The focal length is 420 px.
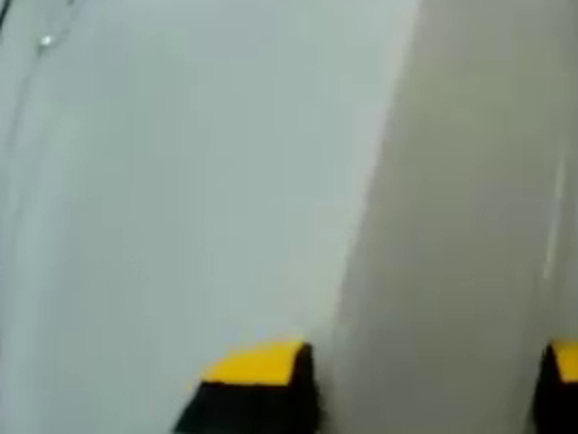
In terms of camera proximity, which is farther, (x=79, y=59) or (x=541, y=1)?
(x=79, y=59)

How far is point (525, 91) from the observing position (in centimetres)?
9.3

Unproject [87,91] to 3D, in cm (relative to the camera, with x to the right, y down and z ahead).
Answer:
(-13.5, -7.1, 23.9)

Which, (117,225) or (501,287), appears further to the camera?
(117,225)

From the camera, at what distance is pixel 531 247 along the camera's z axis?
0.085 m

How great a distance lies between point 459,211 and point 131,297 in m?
0.149

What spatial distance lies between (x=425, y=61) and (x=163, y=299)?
13.8 cm

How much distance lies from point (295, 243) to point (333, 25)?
0.094 m

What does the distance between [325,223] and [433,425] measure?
0.080 meters

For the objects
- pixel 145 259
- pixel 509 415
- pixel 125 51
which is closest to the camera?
pixel 509 415

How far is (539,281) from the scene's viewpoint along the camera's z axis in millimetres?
83

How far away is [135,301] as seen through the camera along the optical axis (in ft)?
0.590

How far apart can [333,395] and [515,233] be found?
0.062 metres

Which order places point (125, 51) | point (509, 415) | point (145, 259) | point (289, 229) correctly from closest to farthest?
1. point (509, 415)
2. point (289, 229)
3. point (145, 259)
4. point (125, 51)

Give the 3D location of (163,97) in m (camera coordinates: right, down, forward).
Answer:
(-0.067, -0.057, 0.202)

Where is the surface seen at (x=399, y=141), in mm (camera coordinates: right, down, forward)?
(29, -20, 108)

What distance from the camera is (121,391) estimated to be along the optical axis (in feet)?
0.573

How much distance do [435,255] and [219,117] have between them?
12.1 cm

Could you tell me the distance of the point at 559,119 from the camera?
8.8cm

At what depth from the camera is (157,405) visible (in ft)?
0.538

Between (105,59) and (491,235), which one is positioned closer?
(491,235)

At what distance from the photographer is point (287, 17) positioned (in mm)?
181

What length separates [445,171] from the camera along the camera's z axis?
0.098m
